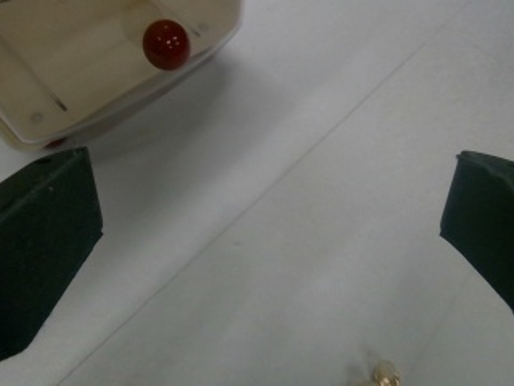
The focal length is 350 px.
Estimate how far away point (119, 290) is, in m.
0.14
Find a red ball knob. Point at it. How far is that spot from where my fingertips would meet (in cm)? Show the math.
Where the fingertips would meet: pixel (262, 177), depth: about 10.8 cm
Red ball knob: pixel (166, 36), depth: about 12.1 cm
Ahead = object depth - fingertip depth = 12.1 - 10.8 = 1.3 cm
Right of the fingertips: about -3.3 cm
Down from the fingertips: about -5.0 cm
Straight-line distance = sqrt(ahead^2 + right^2 + down^2) = sqrt(1.3^2 + (-3.3)^2 + (-5.0)^2) = 6.1 cm
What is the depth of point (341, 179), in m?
0.17
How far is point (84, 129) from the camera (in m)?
0.17
